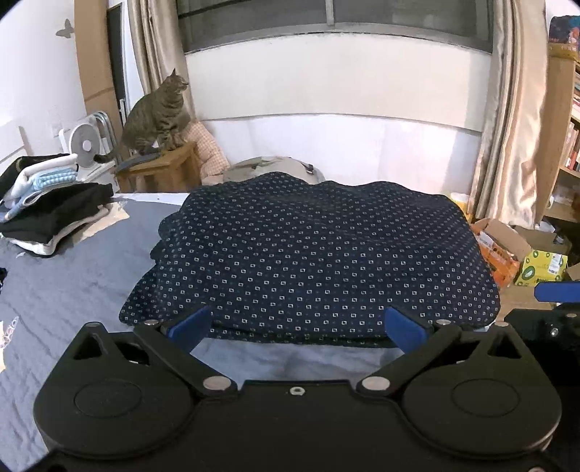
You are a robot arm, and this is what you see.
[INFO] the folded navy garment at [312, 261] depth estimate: 11.3 inches
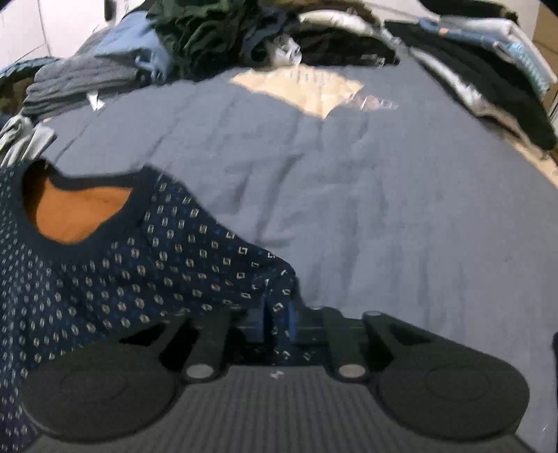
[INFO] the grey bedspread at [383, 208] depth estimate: 8.1 inches
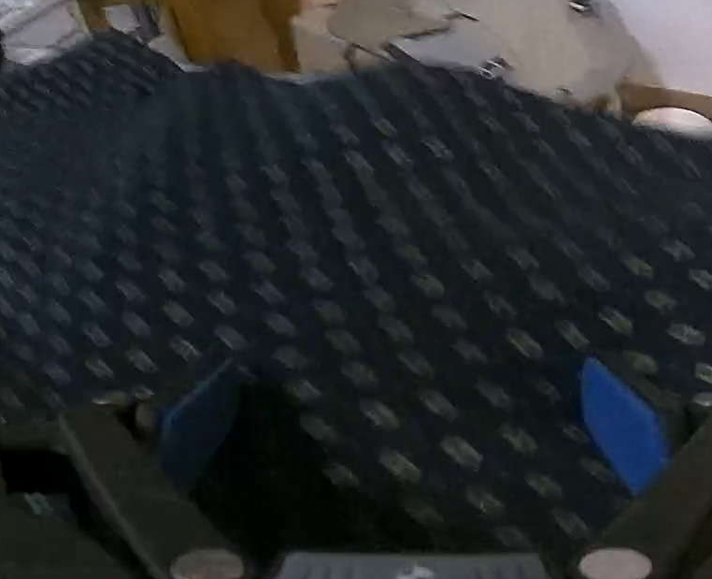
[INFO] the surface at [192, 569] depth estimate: 2.4 inches
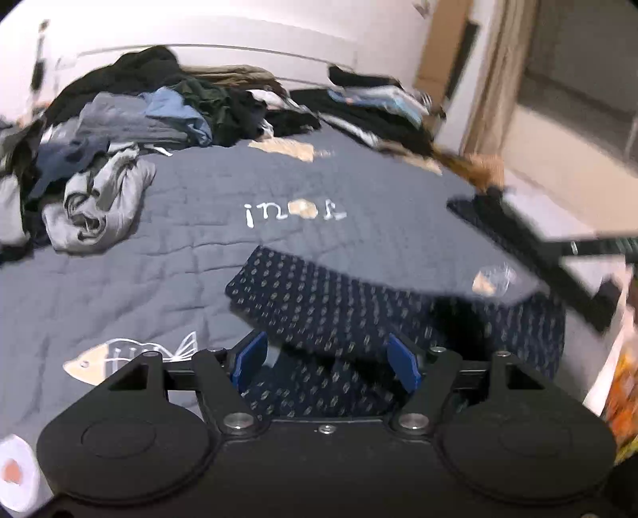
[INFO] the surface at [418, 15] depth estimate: 61.0 inches
